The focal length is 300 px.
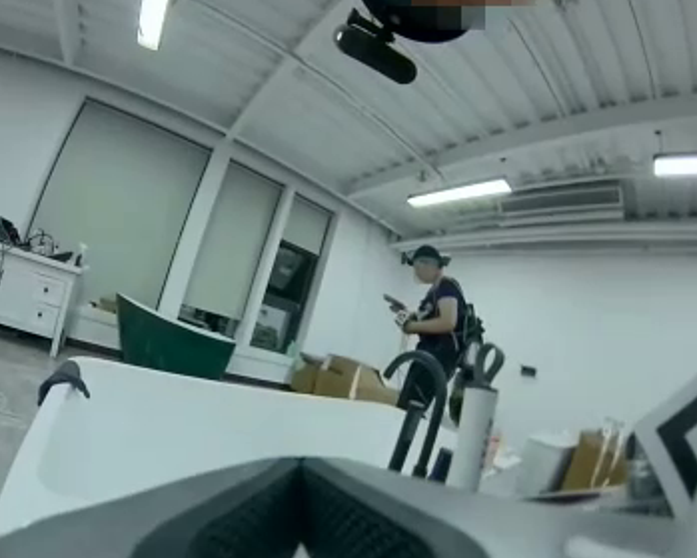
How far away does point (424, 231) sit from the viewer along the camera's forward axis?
4463mm

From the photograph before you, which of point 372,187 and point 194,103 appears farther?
point 372,187

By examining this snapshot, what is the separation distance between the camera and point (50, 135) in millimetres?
1885

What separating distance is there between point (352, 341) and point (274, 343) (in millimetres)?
1093

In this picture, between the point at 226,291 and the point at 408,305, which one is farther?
the point at 408,305

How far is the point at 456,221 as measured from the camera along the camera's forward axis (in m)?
3.933

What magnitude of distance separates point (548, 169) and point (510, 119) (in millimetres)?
688

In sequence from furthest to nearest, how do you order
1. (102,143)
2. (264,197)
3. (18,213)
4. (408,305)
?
(408,305)
(264,197)
(102,143)
(18,213)

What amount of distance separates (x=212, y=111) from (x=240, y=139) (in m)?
0.415

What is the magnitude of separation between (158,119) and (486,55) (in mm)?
2971

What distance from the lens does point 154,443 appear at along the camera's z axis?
63.8 cm

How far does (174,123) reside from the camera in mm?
2665

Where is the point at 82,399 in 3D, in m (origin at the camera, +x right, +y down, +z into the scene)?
(-0.625, 0.282, 0.505)

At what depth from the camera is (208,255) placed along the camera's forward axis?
9.787 feet

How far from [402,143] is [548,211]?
5.040 ft

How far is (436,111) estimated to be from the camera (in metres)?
2.338

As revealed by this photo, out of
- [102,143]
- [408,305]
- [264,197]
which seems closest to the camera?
[102,143]

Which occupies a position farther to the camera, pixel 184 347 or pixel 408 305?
pixel 408 305

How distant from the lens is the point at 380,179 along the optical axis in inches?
132.83

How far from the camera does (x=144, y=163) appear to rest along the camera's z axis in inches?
100.09

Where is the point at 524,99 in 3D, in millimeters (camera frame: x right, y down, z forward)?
(1309, -1302, 1956)

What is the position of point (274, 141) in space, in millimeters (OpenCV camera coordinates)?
(-785, -1573, 3182)

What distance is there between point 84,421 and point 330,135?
3.097 meters
